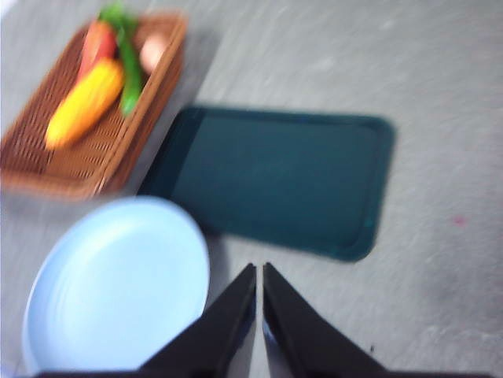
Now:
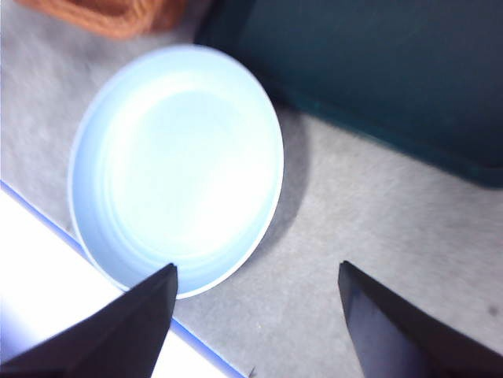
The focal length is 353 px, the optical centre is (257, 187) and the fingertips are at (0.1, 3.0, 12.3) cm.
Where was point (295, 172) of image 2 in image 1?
[218, 276]
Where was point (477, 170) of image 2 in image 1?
[337, 251]
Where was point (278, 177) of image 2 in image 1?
[205, 283]
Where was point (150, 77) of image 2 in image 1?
[100, 224]
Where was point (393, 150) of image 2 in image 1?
[284, 249]
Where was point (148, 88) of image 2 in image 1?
[98, 233]
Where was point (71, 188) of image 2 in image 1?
[28, 322]
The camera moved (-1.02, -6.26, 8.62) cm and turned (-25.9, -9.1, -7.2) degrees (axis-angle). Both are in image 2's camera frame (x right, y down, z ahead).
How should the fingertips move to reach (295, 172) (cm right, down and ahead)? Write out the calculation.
Match in image 1: (218, 276)
Lens distortion: small
Without the rotation = (218, 276) rotated by (25.9, 9.1, 7.2) degrees = (275, 112)
Disparity in y = 112 - 172 = -60 px
Pixels from centre = 112 - 187 = -75 px
Depth = (focal length * move down - pixels from centre * move ahead) / disparity = (353 * (-6.26) - (-75) * 8.62) / (-60) = (-2209.78 - (-646.5)) / (-60) = -1563.28 / (-60) = 26.1 cm
Right of the camera = (x - centre x) * depth / focal length = (295 - 257) * 26.1 / 353 = 2.8 cm
Down from the camera = (y - centre y) * depth / focal length = (172 - 187) * 26.1 / 353 = -1.1 cm
From the fingertips = (right, down, depth) - fingertips = (2.8, -1.1, 26.1) - (0.1, 3.0, 12.3) = (2.7, -4.1, 13.8) cm
If I closed now, would that point be between the fingertips? no
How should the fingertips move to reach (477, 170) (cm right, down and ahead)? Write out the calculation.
Match in image 1: (337, 251)
Lens distortion: small
Without the rotation = (337, 251) rotated by (25.9, 9.1, 7.2) degrees = (402, 102)
Disparity in x = 402 - 477 = -75 px
Pixels from centre = 402 - 257 = 145 px
Depth = (focal length * move right - pixels from centre * move ahead) / disparity = (353 * (-1.02) - 145 * 8.62) / (-75) = (-360.06 - 1249.9) / (-75) = -1609.96 / (-75) = 21.5 cm
Right of the camera = (x - centre x) * depth / focal length = (477 - 257) * 21.5 / 353 = 13.4 cm
Down from the camera = (y - centre y) * depth / focal length = (170 - 187) * 21.5 / 353 = -1.0 cm
From the fingertips = (right, down, depth) - fingertips = (13.4, -1.0, 21.5) - (0.1, 3.0, 12.3) = (13.3, -4.0, 9.2) cm
If I closed now, would that point be between the fingertips? no
